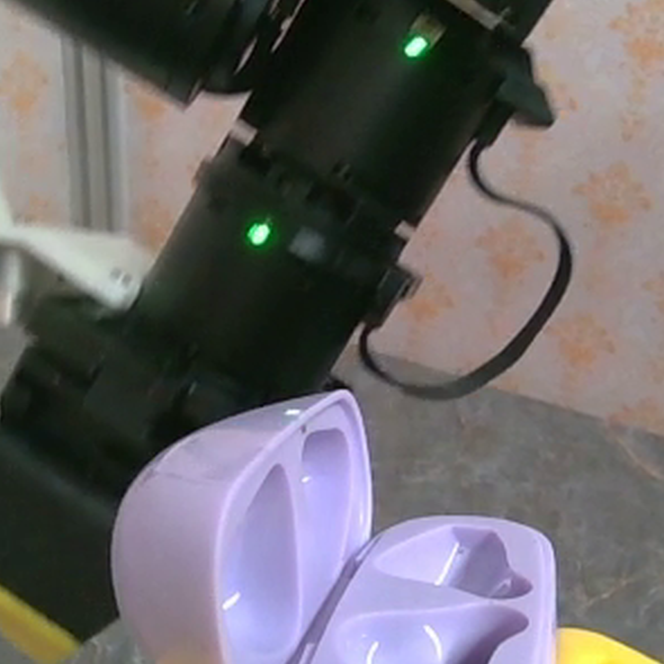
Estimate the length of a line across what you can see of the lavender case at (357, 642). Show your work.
Real size ≈ 3.4 cm
Endpoints: (138, 642), (554, 642)
Size in pixels = 554 - 138 = 416 px
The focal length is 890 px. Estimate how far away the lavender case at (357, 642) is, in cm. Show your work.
Distance from the camera = focal length * real size / size in pixels = 890 * 3.4 / 416 = 7.3 cm
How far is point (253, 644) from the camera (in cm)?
7.0
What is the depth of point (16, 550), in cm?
21.4
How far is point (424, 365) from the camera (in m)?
0.806
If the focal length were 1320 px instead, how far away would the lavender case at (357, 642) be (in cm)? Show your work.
Distance from the camera = focal length * real size / size in pixels = 1320 * 3.4 / 416 = 10.8 cm
